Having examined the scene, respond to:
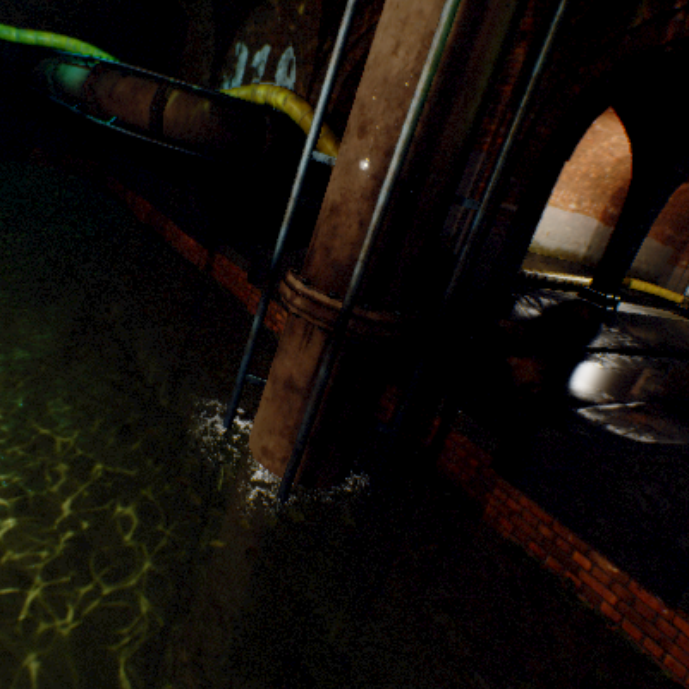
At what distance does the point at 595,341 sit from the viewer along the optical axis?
33.1ft

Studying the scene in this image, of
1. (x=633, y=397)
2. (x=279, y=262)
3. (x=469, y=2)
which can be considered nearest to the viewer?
(x=469, y=2)

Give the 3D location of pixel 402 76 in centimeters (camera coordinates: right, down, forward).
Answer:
(41, -195, 392)

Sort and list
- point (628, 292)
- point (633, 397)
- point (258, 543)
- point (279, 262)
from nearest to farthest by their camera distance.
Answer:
1. point (279, 262)
2. point (258, 543)
3. point (633, 397)
4. point (628, 292)

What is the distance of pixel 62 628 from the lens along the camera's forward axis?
7209 millimetres

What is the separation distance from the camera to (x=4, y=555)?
7933 millimetres

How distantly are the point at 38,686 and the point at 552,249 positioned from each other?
60.6 ft

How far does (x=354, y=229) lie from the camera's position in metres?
4.27

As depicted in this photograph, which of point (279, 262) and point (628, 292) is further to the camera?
point (628, 292)

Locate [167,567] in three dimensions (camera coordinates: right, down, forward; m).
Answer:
(-2.69, 3.33, 8.27)

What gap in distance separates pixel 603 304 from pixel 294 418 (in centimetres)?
956

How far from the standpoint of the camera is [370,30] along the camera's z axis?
10229 mm

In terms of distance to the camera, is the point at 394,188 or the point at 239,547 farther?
the point at 239,547

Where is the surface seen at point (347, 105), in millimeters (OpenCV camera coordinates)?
(37, -5035, 11286)

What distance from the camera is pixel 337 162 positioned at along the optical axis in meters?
4.40

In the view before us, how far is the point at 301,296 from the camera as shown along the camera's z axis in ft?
14.5

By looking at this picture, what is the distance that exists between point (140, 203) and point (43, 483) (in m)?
6.95

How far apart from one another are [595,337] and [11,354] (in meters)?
12.7

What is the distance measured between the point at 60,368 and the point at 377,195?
11.1m

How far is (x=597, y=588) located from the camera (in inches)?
192

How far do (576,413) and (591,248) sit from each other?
17277 millimetres

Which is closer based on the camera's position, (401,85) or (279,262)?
(401,85)

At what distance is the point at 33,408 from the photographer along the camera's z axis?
36.1 feet
